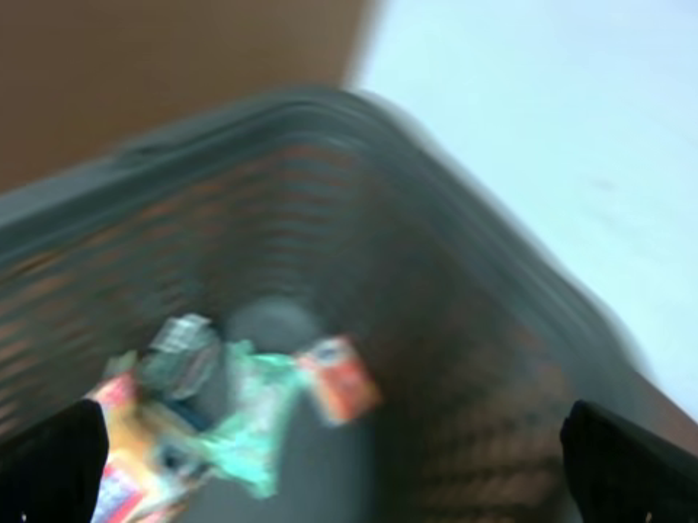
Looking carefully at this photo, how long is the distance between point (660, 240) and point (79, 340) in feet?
1.840

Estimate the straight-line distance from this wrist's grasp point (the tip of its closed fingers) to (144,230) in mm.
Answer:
227

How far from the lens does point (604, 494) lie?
3.16 inches

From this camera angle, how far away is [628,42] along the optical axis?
439 millimetres

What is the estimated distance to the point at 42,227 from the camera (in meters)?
0.232

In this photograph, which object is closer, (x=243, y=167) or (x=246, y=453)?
(x=243, y=167)

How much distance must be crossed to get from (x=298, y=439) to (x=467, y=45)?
46.7 cm

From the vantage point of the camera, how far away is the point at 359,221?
356mm

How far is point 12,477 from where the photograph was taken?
69 millimetres

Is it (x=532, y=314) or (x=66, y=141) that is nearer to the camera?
(x=532, y=314)

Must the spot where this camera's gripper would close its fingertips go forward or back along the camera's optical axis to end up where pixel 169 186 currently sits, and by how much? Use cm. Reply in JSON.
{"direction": "forward", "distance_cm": 17.5}

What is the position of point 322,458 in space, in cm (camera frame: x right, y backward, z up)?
(-2.5, -42.7, -17.9)

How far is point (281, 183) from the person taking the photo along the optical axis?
337 mm

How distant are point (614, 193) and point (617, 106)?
0.321 feet

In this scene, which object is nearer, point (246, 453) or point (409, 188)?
point (409, 188)

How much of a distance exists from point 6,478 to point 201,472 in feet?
1.137

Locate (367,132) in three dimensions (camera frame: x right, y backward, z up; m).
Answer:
(0.011, -0.304, 0.083)

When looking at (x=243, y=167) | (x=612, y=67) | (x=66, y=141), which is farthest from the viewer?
(x=612, y=67)

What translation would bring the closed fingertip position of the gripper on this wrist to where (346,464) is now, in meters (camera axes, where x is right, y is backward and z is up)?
(0.002, -0.334, -0.151)

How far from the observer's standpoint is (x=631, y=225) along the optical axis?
0.529m

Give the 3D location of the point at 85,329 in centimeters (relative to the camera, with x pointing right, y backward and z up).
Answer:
(-17.5, -30.5, -4.5)

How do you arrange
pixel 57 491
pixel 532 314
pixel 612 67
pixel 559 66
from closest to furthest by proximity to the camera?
pixel 57 491 < pixel 532 314 < pixel 612 67 < pixel 559 66

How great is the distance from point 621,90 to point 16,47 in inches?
20.31

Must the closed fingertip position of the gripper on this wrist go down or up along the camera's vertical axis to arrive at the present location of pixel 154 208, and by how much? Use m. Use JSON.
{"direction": "up", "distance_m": 0.065}

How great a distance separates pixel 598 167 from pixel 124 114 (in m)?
0.485

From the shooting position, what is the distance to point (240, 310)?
0.440 metres

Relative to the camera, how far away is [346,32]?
1.784 ft
